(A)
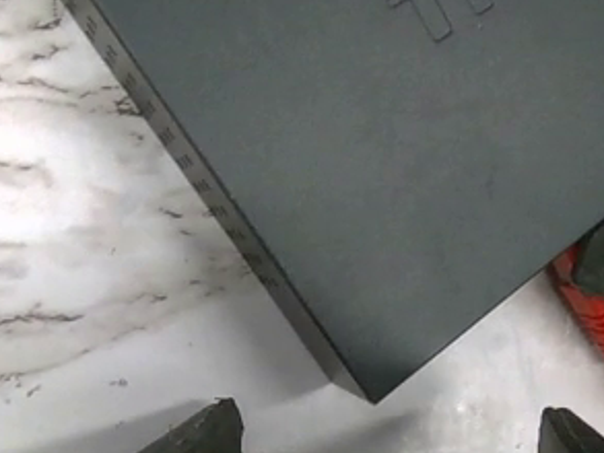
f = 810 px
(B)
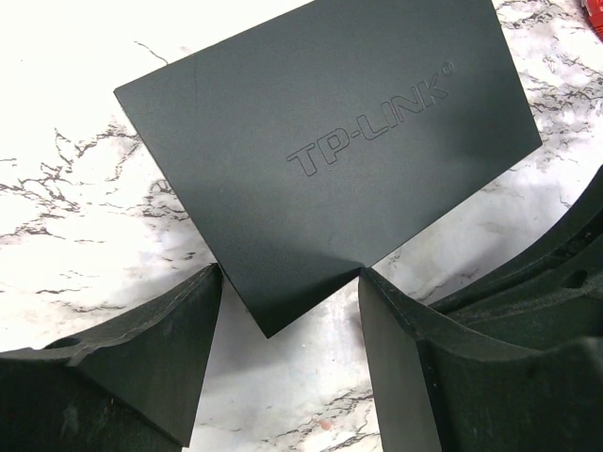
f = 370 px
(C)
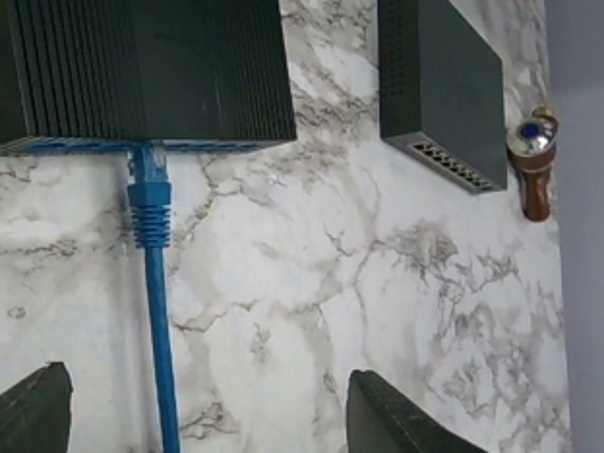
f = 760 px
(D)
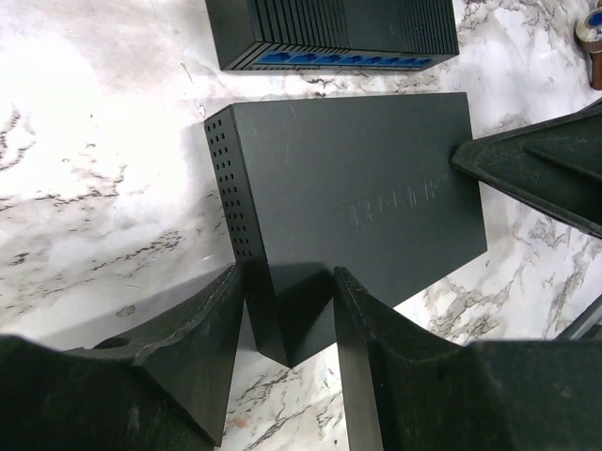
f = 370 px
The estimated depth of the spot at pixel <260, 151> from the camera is 131mm.
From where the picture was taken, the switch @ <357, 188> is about 160mm away.
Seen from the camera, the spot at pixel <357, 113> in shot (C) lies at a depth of 427mm.
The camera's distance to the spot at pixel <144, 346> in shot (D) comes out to 73mm.
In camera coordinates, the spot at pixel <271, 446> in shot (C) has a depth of 320mm.
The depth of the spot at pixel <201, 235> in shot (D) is 144mm.
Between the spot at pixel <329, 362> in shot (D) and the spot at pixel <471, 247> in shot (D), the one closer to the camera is the spot at pixel <329, 362> in shot (D).
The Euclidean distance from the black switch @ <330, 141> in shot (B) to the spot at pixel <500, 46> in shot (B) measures 101mm.
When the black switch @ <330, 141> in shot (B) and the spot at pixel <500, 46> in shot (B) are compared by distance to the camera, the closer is the black switch @ <330, 141> in shot (B).
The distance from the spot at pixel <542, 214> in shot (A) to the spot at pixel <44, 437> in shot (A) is 97mm.
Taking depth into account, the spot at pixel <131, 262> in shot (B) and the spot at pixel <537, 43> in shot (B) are 237mm apart.
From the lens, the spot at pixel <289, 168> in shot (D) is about 138mm away.
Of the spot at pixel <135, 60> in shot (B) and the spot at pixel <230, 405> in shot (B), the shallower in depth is the spot at pixel <135, 60> in shot (B).
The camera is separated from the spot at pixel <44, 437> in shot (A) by 145mm.
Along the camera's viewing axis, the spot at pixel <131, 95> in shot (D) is 129mm out.
